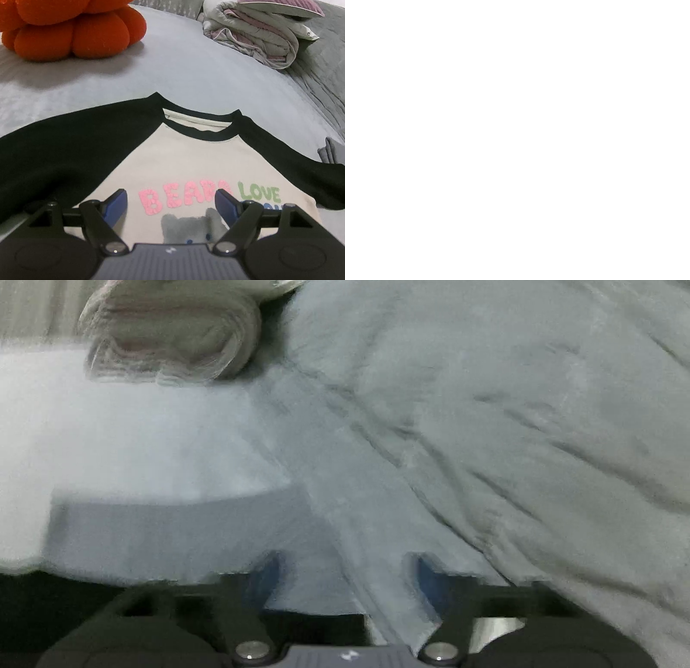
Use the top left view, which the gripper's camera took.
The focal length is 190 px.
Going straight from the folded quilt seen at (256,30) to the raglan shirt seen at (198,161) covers 845 mm.
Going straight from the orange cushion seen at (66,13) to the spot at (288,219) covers 358 mm.
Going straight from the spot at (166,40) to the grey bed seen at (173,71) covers 236 mm.
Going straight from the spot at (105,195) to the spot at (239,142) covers 210 mm.
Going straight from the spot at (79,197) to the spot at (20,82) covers 238 mm.
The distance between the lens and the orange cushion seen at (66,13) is 214 mm.
